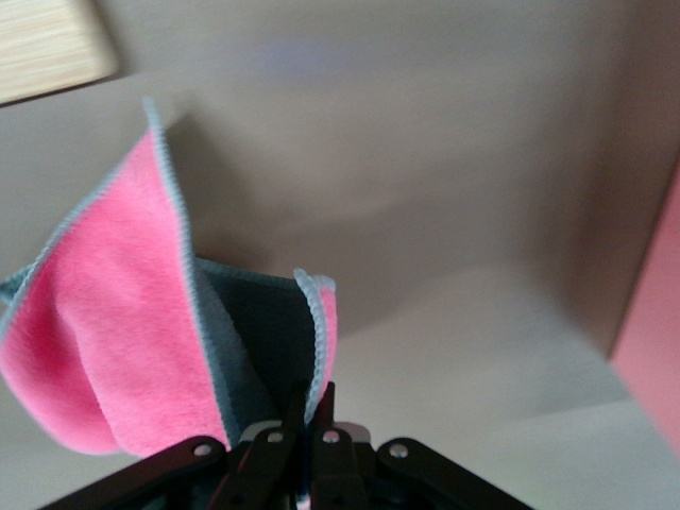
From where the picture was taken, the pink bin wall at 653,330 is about 10 in away.
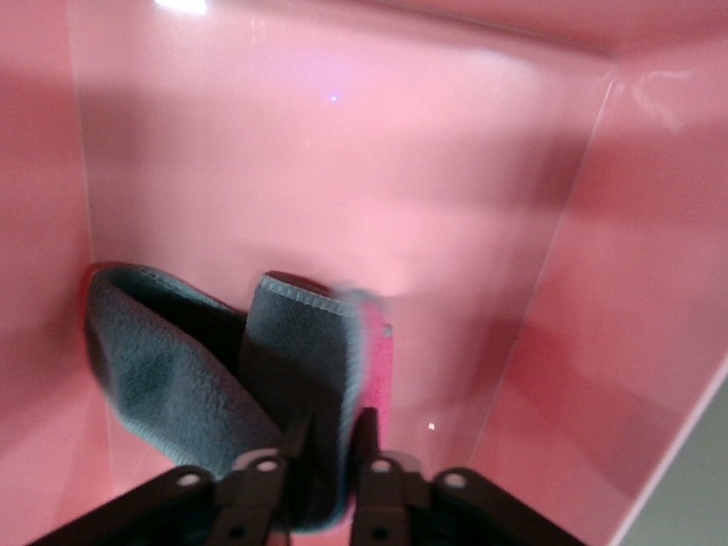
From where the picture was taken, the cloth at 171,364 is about 7 in away.
